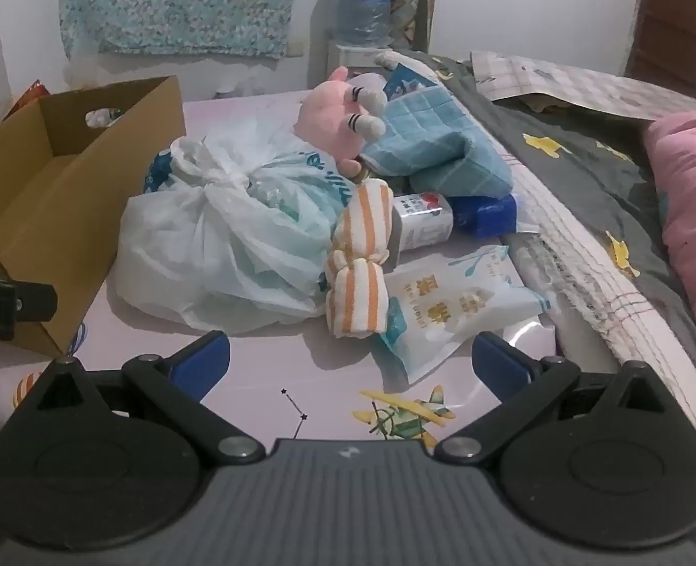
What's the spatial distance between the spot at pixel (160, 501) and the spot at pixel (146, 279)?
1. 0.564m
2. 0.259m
2. 0.259m
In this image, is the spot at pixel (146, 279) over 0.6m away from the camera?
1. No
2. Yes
1. No
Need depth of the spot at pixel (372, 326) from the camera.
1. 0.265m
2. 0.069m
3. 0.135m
1. 0.265m
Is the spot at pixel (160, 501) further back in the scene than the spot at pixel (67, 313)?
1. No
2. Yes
1. No
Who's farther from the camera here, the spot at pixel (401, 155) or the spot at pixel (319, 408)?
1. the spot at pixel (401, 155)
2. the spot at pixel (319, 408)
1. the spot at pixel (401, 155)
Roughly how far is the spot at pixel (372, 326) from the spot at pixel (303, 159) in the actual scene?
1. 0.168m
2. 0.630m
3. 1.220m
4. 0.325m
1. 0.168m
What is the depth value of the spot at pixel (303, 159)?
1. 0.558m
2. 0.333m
2. 0.333m
